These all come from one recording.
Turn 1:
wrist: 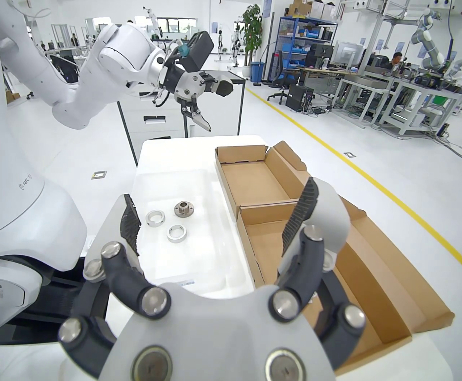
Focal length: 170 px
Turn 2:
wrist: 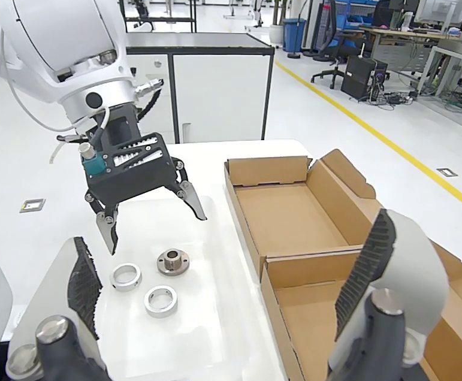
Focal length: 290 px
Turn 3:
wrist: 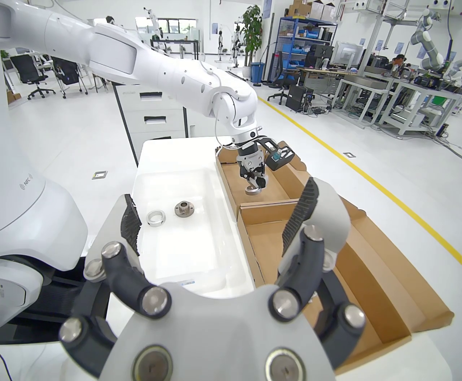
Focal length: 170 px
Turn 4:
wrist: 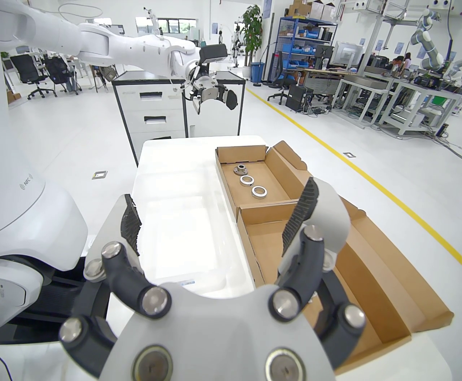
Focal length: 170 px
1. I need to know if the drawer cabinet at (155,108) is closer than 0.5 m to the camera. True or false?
false
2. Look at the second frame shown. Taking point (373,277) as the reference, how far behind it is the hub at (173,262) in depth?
0.40 m
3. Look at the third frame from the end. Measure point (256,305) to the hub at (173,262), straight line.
0.15 m
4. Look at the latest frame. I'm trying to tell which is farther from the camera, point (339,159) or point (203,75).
point (339,159)
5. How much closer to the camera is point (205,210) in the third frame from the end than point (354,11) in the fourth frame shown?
2.86 m
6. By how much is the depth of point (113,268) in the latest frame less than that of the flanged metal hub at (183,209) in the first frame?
0.41 m
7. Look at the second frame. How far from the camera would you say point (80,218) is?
1.56 m
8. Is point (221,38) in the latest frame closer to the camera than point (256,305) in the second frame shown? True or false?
false
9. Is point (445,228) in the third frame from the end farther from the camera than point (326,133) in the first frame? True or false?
false
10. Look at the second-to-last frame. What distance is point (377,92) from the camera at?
2.88 m
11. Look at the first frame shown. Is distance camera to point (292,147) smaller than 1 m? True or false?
false
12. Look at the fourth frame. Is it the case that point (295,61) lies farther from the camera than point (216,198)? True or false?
true
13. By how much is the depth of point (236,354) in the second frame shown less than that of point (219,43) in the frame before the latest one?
4.55 m
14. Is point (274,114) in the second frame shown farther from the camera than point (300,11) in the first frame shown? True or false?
false
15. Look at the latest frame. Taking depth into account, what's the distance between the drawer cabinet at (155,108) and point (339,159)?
2.17 m
